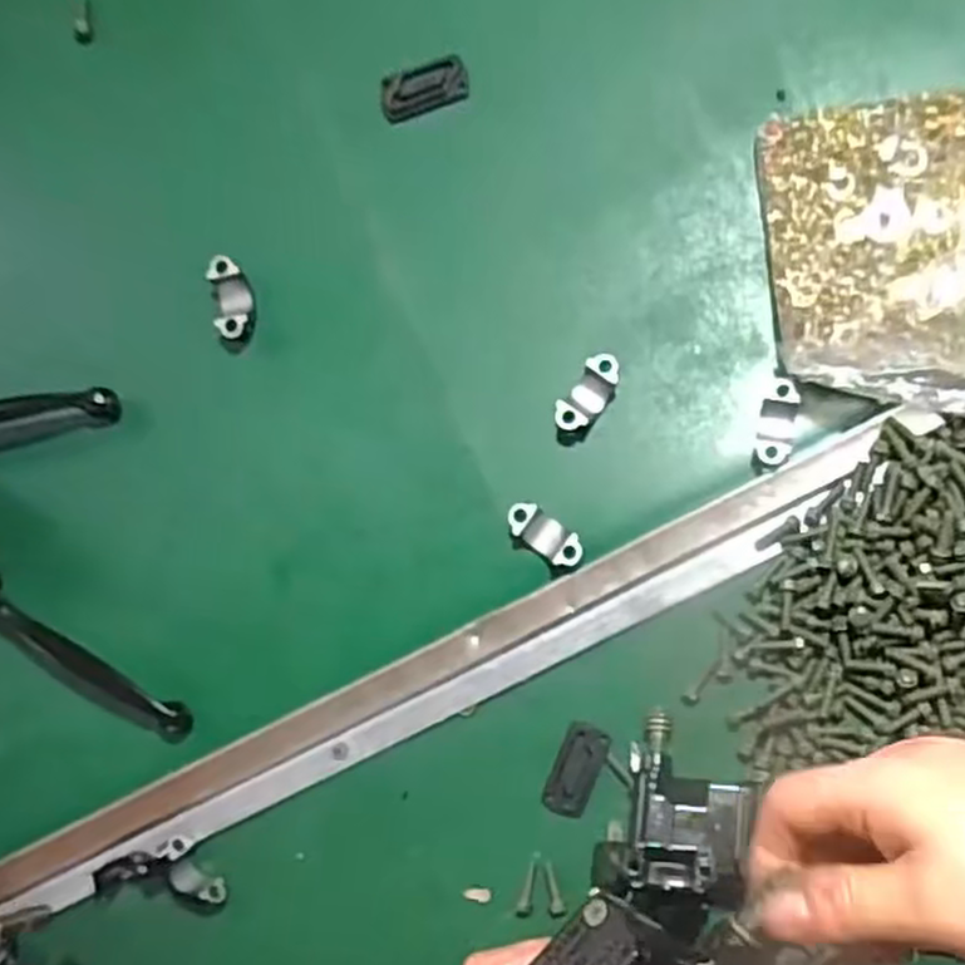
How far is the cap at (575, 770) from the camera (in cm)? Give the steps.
Edges: (596, 726), (558, 815)
True size ~ 5.1 cm
Apparent size = sqrt((596 - 558)**2 + (815 - 726)**2) = 97 px
Focal length ~ 950 px
Distance from the camera = focal length * true size / apparent size = 950 * 5.1 / 97 = 49.9 cm
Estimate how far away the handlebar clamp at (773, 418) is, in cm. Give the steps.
Edges: (786, 376), (768, 472)
True size ~ 5.0 cm
Apparent size = sqrt((786 - 768)**2 + (472 - 376)**2) = 98 px
Distance from the camera = focal length * true size / apparent size = 950 * 5.0 / 98 = 48.5 cm
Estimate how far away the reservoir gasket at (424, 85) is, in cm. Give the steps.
Edges: (379, 104), (469, 74)
True size ~ 5.1 cm
Apparent size = sqrt((469 - 379)**2 + (104 - 74)**2) = 95 px
Distance from the camera = focal length * true size / apparent size = 950 * 5.1 / 95 = 51.0 cm
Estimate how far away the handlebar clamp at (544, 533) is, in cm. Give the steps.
Edges: (508, 510), (580, 563)
True size ~ 4.7 cm
Apparent size = sqrt((580 - 508)**2 + (563 - 510)**2) = 89 px
Distance from the camera = focal length * true size / apparent size = 950 * 4.7 / 89 = 50.2 cm
